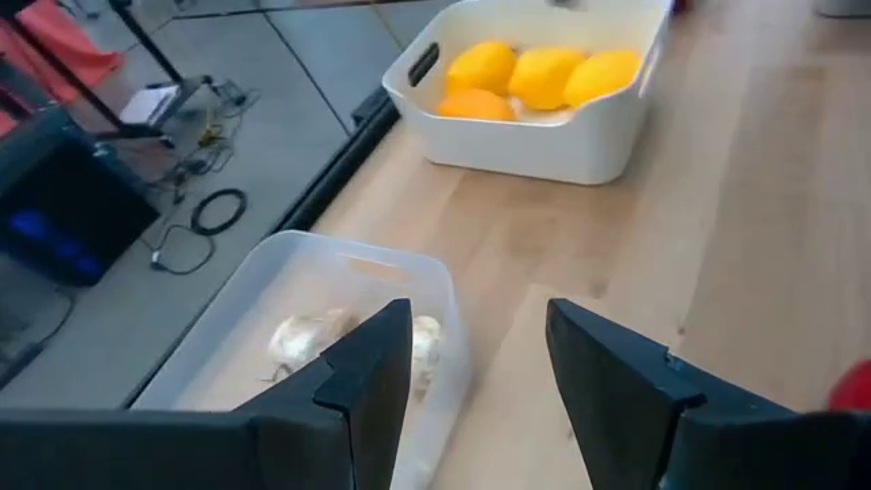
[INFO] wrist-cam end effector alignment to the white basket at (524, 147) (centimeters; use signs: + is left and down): (-5.1, -1.5)
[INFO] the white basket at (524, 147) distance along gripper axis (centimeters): 23.3
